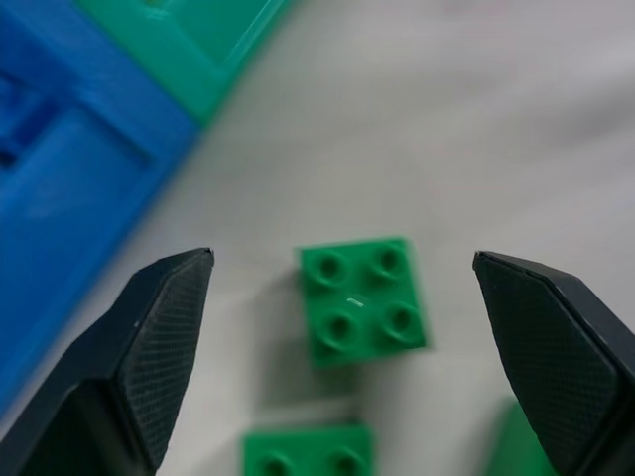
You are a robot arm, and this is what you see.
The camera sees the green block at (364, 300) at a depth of 10.6 centimeters.
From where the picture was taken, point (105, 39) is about 10.3 centimeters away.
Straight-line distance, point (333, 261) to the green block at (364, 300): 1.4 centimeters.
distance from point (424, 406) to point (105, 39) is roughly 13.1 centimeters
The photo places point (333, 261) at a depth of 11.0 centimeters.
